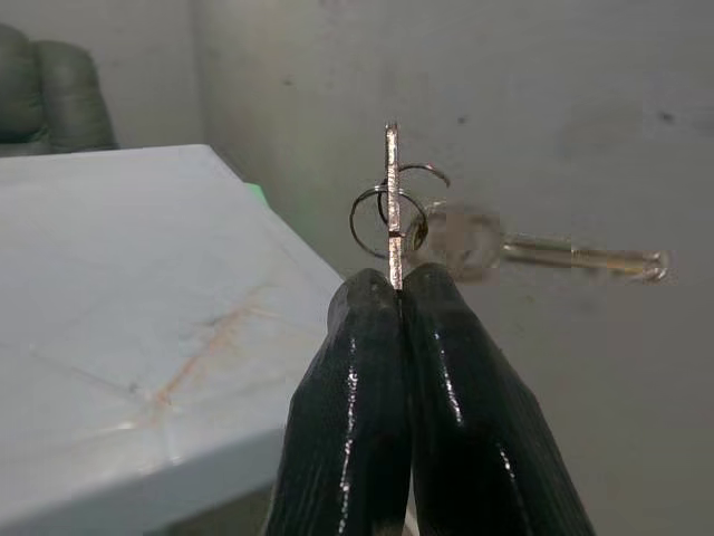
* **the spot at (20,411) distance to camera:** 23.5 cm
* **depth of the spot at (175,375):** 26.1 cm
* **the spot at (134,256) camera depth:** 40.9 cm
